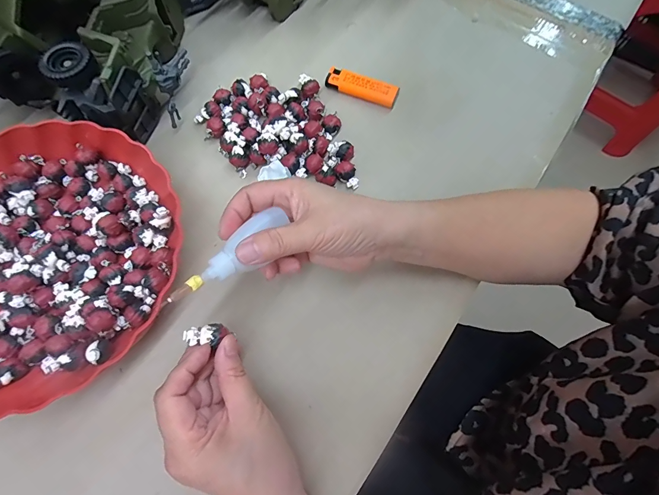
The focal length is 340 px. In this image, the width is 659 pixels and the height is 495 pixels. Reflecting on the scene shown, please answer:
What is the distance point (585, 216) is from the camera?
276mm

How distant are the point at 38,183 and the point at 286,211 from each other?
266mm

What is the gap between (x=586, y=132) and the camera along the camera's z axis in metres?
1.22

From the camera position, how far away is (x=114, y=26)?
13.85 inches

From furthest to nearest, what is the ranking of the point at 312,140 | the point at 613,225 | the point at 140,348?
the point at 312,140
the point at 140,348
the point at 613,225

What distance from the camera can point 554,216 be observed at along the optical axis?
0.28 meters

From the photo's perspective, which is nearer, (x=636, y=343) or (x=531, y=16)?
(x=636, y=343)

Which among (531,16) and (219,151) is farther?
(531,16)

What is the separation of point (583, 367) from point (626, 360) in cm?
2.5

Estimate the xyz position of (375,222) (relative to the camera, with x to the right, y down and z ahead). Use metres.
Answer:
(0.033, -0.017, 0.245)

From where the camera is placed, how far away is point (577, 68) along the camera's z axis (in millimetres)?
401

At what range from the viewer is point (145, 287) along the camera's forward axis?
0.964 feet

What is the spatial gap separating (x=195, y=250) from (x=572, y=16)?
1.779 ft

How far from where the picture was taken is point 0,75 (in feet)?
1.02

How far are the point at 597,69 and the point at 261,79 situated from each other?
15.61 inches

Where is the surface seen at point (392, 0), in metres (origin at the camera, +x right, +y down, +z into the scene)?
(0.080, -0.314, 0.437)

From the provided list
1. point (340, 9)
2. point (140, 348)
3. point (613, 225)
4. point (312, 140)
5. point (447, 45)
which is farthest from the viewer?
point (340, 9)

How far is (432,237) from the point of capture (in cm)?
26.5

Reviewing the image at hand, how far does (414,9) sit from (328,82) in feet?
0.52

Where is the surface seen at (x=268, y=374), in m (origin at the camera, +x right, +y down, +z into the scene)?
(-0.050, 0.104, 0.282)

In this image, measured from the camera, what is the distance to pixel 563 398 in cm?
22.5

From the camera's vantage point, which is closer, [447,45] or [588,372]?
[588,372]
